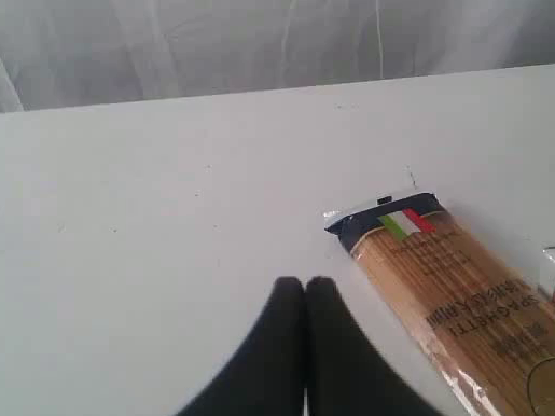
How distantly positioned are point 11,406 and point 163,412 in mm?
94

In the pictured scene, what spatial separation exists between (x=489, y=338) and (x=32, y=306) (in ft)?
1.04

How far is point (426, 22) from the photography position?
748 millimetres

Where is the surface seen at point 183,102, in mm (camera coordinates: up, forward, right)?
(148, 746, -132)

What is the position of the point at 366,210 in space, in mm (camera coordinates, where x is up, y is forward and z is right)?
(-2, 416, 71)

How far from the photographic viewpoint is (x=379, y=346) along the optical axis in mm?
336

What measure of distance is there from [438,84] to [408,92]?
0.04 m

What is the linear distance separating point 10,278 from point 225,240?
0.564 ft

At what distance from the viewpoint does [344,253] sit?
41.8 centimetres

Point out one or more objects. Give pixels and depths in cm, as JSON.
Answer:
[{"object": "spaghetti packet", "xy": [460, 296], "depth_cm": 33.0}]

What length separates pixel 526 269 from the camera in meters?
0.38

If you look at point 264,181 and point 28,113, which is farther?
point 28,113

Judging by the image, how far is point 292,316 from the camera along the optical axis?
0.319 ft

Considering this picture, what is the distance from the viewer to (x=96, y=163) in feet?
2.00

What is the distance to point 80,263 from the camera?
0.45 m

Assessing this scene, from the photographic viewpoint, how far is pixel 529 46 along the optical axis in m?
0.74

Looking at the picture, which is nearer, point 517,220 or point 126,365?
point 126,365

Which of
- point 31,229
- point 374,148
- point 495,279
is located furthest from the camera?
point 374,148
